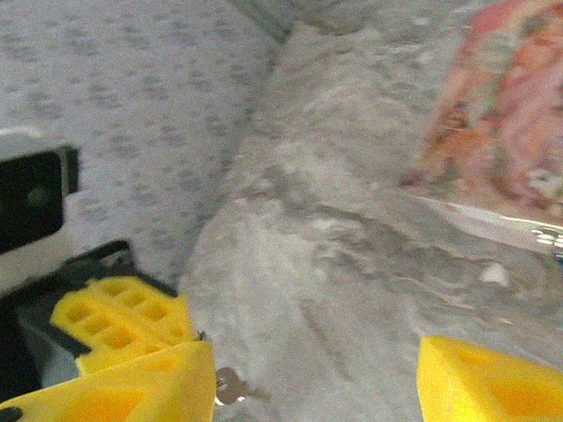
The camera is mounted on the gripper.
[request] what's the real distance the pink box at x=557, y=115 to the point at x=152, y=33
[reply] about 26.9 in
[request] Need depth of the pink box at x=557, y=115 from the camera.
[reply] about 10.4 in
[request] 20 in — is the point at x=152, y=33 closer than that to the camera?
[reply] no
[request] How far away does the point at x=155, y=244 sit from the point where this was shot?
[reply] about 31.3 in
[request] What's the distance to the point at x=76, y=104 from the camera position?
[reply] about 27.8 in
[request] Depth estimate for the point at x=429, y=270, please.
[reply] about 15.4 in
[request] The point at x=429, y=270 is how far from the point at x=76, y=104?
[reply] about 23.6 in
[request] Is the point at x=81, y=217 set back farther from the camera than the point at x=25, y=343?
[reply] yes
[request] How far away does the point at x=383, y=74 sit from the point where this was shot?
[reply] about 22.0 in
